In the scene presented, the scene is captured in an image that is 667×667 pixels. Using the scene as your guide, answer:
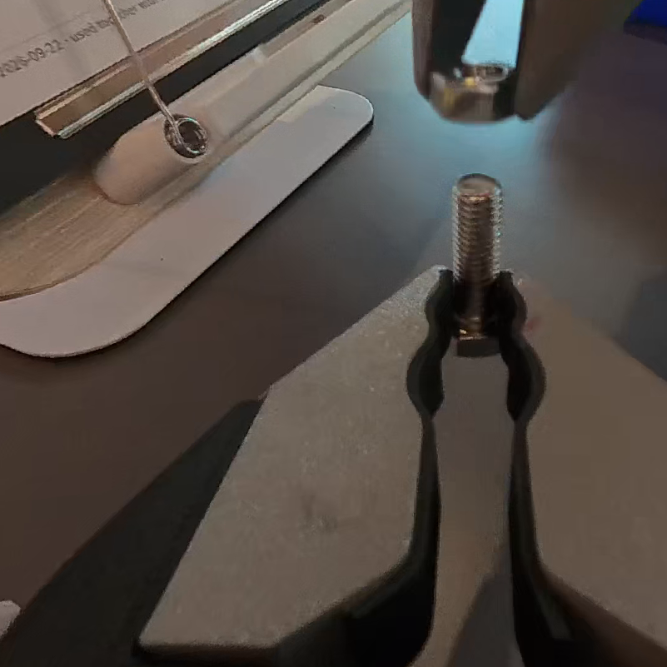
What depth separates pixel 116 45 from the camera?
20.0 cm

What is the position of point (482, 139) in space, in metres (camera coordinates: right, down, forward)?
(0.082, -0.103, 0.350)

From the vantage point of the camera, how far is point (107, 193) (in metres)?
0.194

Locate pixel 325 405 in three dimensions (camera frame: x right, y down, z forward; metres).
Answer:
(0.000, 0.010, 0.097)

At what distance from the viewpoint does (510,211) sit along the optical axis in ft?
0.990

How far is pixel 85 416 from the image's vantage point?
0.251 meters

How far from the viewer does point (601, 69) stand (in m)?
0.395

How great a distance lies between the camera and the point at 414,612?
0.243 ft

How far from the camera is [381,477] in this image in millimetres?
84

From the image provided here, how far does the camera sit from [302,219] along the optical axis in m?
0.318

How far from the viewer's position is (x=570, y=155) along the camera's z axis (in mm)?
330
